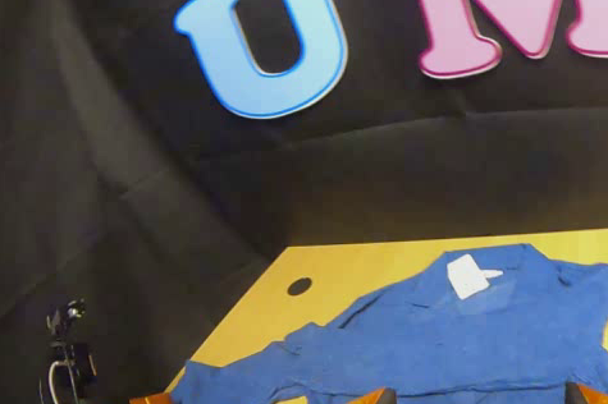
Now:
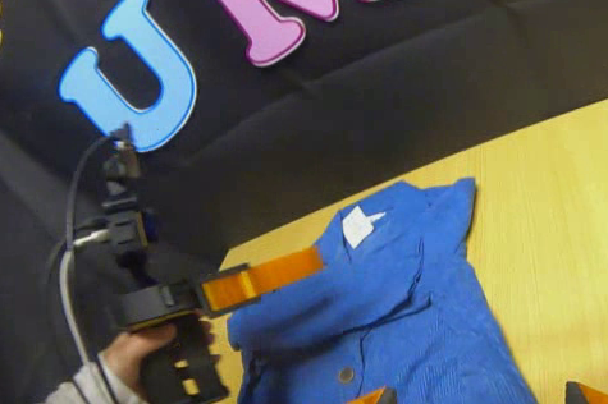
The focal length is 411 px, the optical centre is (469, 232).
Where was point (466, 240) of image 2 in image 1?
[605, 331]
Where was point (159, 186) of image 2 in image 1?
[247, 159]
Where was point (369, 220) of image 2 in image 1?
[483, 274]
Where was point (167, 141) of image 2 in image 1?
[281, 115]
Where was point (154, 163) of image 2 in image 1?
[253, 133]
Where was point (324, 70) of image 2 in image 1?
[496, 107]
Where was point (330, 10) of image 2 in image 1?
[538, 48]
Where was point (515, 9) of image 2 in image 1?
out of view
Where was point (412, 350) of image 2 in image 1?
out of view
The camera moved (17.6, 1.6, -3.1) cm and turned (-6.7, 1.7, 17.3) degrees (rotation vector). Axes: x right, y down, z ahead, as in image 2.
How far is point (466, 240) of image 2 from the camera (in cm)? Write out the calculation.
In image 1: (605, 331)
Lens distortion: too large to triangulate
Depth by eye ≈ 52.4 cm
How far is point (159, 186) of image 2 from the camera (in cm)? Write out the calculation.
In image 1: (247, 159)
Lens distortion: too large to triangulate
Depth by eye ≈ 71.6 cm
